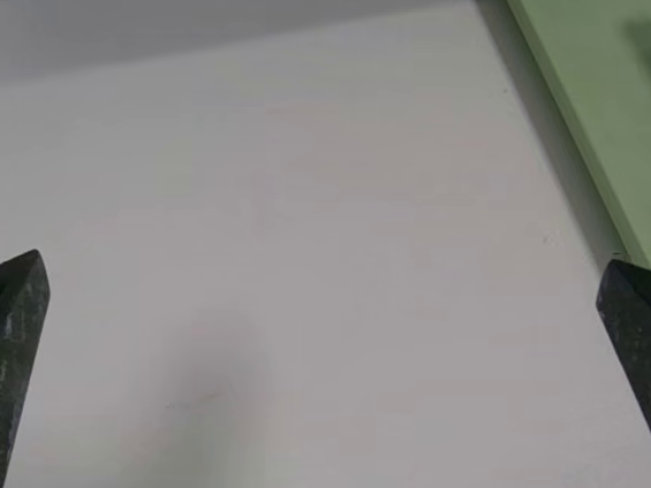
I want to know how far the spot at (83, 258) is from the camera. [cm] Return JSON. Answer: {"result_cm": 23.7}
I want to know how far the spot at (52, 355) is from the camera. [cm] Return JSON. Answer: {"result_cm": 22.2}
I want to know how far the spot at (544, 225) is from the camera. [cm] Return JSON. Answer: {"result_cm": 26.5}
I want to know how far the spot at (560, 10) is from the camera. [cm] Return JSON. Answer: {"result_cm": 30.6}
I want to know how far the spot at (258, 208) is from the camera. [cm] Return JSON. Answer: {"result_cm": 25.4}
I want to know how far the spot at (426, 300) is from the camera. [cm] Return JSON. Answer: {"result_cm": 24.6}
